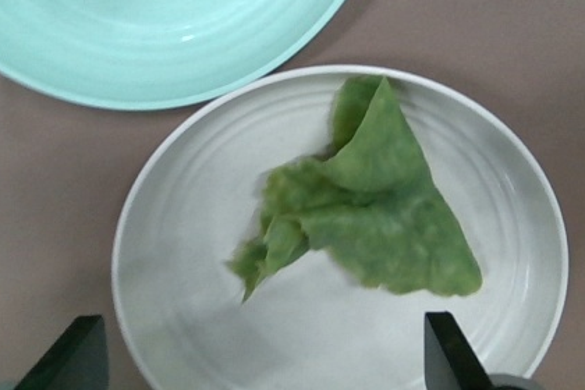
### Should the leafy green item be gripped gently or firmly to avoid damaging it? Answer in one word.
Gently

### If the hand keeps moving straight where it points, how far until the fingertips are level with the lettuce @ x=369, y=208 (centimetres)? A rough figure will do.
Around 6 cm forward.

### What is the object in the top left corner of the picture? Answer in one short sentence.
It is a light turquoise plate.

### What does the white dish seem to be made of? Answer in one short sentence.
It seems to be made of hard plastic or ceramic.

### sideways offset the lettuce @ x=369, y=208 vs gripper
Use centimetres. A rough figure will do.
Best guess: 4 cm to the right.

